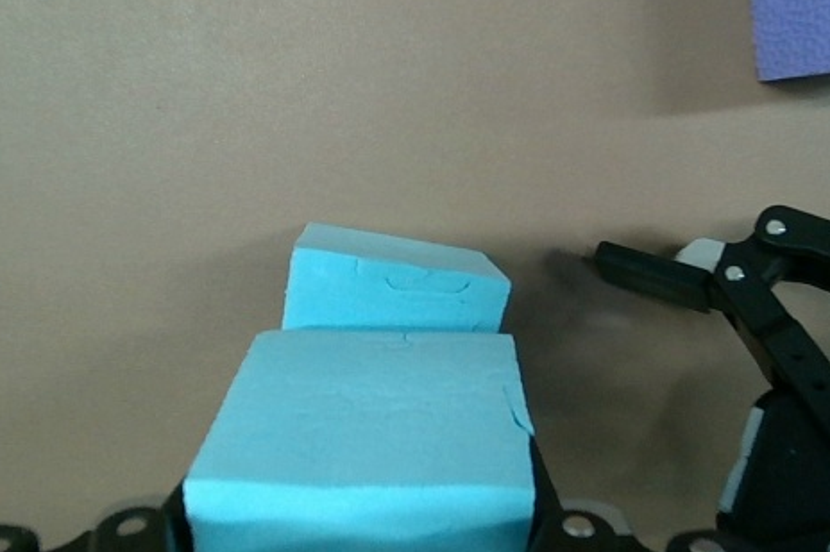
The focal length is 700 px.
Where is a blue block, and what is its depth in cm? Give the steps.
Position in the image: (360, 485)
Edges: (188, 475), (532, 475)
Size in the image = 532 - 188 = 344 px
True size ≈ 5.8 cm
Distance from the camera = focal length * true size / size in the image = 700 * 5.8 / 344 = 11.8 cm
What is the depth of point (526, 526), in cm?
11.9
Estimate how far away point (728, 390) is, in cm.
25.8
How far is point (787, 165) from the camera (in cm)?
25.2
